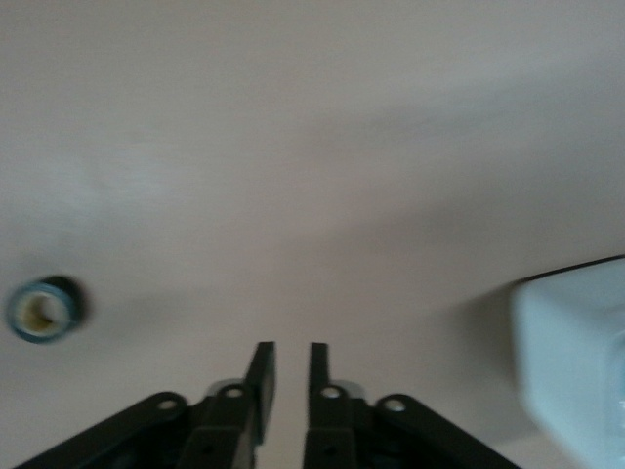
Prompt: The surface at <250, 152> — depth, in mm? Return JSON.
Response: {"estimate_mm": 298}

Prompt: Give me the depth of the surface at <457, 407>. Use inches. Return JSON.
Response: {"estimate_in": 14.4}

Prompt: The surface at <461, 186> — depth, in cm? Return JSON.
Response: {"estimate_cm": 31.7}

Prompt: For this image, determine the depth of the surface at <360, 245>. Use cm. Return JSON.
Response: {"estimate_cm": 32.2}

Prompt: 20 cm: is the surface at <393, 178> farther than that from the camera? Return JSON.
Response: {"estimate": true}

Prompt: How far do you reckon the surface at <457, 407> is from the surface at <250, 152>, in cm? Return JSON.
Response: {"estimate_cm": 30.7}

